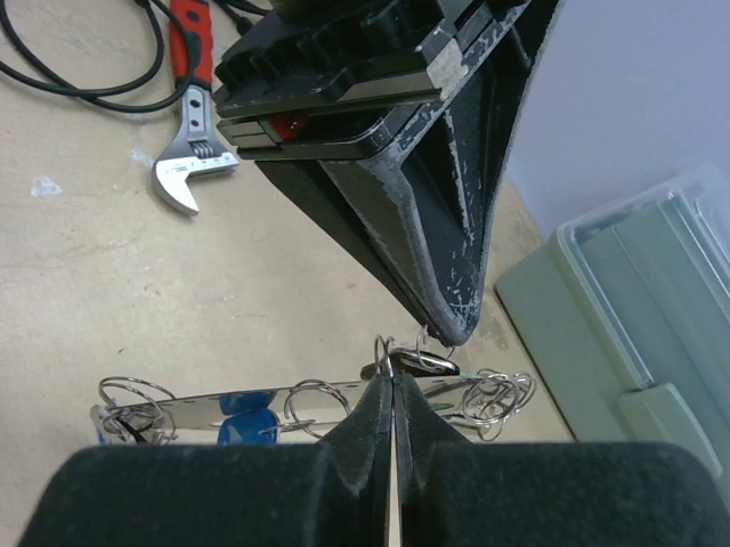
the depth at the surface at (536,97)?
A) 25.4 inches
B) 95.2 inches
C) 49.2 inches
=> A) 25.4 inches
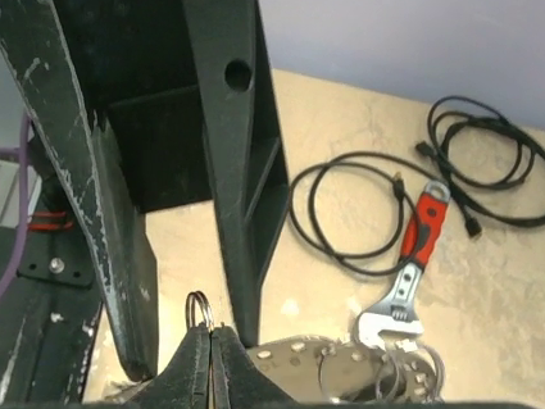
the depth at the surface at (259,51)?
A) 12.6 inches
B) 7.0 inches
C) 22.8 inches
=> B) 7.0 inches
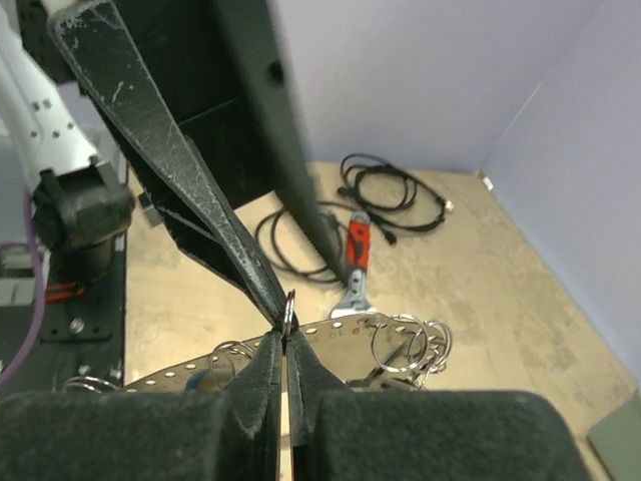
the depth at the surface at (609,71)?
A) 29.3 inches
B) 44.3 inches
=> A) 29.3 inches
